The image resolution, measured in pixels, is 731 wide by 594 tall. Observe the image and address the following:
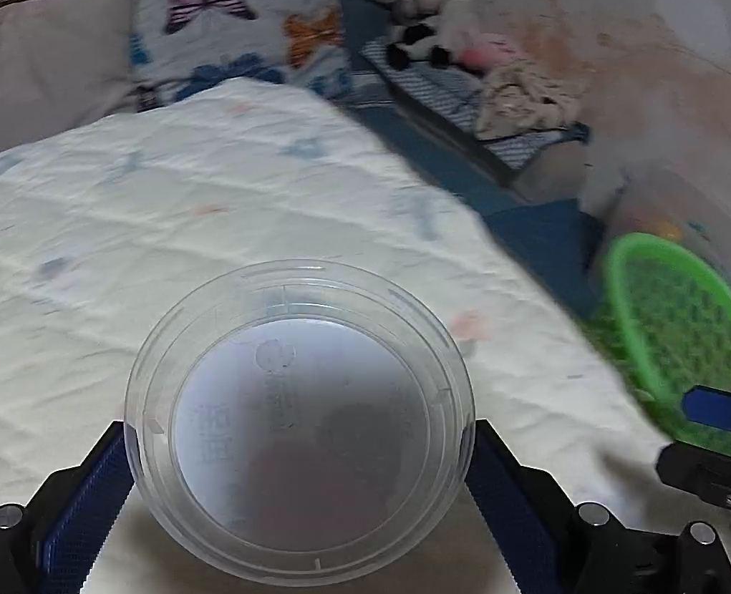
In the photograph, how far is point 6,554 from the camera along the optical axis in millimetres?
47

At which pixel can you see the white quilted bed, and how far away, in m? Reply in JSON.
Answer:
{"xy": [84, 250], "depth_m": 0.240}

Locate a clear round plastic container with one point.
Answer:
[298, 429]

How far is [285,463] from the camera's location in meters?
0.112

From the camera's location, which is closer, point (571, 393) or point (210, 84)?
point (571, 393)

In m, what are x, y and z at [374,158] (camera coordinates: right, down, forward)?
(0.010, -0.120, 0.372)

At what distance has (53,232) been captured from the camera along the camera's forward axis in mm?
246

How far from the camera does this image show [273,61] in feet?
3.098

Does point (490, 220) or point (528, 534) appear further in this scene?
point (490, 220)

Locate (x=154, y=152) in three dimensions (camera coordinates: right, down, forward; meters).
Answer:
(-0.178, -0.128, 0.335)

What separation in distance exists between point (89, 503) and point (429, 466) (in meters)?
0.087

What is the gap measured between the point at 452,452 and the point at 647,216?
701 millimetres

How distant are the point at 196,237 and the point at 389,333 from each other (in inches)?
7.22

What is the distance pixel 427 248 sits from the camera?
0.958 ft

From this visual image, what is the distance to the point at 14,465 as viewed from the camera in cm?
14.0

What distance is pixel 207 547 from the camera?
0.323 ft

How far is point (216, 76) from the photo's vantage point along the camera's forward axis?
0.888m

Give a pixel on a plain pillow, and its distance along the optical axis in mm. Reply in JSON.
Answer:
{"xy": [19, 71], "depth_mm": 630}

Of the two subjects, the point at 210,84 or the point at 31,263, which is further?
the point at 210,84

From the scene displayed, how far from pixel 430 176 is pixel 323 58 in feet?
1.392
